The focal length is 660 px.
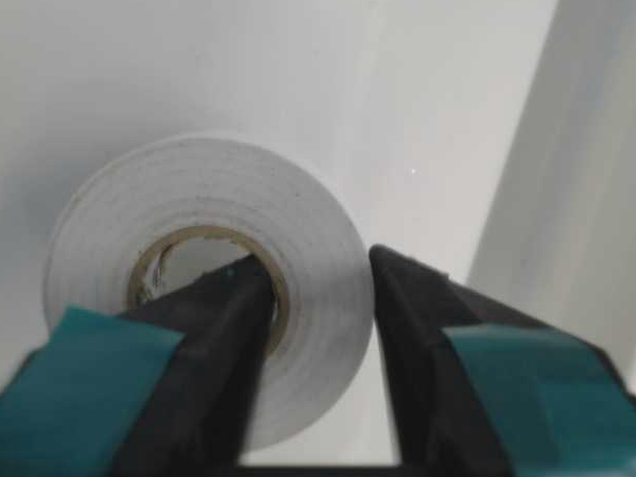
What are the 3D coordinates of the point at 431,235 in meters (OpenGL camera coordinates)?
(0.032, 0.001, -0.185)

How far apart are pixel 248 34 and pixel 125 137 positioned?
4.3 centimetres

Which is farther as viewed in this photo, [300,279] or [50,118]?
[50,118]

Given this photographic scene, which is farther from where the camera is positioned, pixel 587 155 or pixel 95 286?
pixel 587 155

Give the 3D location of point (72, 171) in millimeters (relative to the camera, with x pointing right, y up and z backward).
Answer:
(-67, 18, -178)

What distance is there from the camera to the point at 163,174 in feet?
0.440

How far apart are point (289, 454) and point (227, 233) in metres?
0.089

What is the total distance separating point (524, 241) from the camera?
0.183m

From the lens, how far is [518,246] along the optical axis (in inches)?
7.22

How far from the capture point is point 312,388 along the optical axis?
14.9cm

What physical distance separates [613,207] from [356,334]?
7.4 centimetres

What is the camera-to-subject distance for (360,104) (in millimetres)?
178

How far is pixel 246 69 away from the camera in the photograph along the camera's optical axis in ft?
0.580

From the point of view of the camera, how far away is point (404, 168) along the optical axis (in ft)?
0.595

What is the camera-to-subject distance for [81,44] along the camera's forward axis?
17.3 cm

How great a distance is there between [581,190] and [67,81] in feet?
0.451

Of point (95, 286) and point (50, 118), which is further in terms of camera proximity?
point (50, 118)

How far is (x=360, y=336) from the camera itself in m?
0.146

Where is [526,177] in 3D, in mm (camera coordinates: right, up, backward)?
(57, 17, -181)

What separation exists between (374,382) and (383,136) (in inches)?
2.78

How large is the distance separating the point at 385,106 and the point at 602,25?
0.059 m
